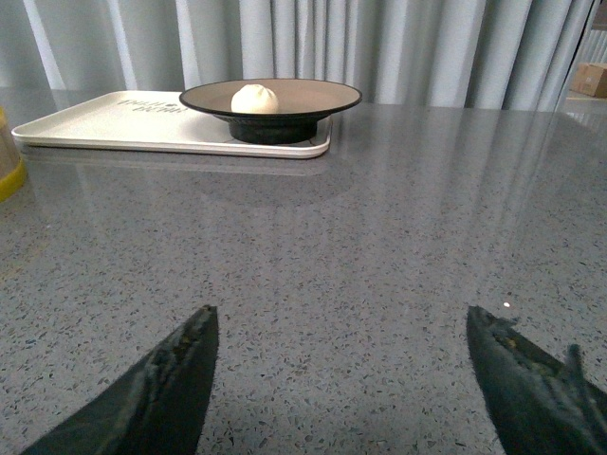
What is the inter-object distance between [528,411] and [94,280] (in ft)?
0.752

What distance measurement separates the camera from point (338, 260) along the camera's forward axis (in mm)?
249

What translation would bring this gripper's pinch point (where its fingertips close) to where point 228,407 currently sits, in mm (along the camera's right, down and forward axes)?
(-39, 50, 56)

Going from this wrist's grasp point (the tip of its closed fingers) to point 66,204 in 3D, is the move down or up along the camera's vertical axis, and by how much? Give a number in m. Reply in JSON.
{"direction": "up", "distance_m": 0.046}

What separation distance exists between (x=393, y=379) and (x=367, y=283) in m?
0.068

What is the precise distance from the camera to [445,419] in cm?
15.3

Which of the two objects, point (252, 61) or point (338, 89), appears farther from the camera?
point (252, 61)

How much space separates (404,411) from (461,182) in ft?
0.889

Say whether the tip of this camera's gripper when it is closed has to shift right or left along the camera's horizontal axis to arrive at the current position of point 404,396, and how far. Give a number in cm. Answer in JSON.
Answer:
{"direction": "right", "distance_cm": 3.5}

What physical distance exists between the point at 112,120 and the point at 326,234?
16.83 inches

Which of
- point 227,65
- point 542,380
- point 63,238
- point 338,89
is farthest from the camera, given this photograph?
point 227,65

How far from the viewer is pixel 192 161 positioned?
15.96 inches

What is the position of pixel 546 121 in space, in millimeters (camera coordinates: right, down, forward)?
(379, -173, 584)

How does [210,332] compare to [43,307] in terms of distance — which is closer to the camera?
[210,332]

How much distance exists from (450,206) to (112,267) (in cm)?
26.5

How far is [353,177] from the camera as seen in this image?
0.374m

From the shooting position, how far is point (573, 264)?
0.820 feet

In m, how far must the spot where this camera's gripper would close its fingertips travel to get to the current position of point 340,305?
0.112

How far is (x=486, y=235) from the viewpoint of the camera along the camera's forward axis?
0.281 m

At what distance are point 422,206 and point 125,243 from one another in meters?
0.235

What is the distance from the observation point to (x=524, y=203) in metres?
0.331

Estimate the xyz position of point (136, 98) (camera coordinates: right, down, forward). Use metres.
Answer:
(-0.299, -0.239, 0.668)

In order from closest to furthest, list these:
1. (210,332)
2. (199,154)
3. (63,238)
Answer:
1. (210,332)
2. (63,238)
3. (199,154)

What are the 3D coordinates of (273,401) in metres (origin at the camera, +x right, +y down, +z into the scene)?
(-0.013, 0.072, 0.159)

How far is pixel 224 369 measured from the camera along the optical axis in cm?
17.3

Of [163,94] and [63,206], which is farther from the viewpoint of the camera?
[163,94]

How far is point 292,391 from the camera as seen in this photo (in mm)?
163
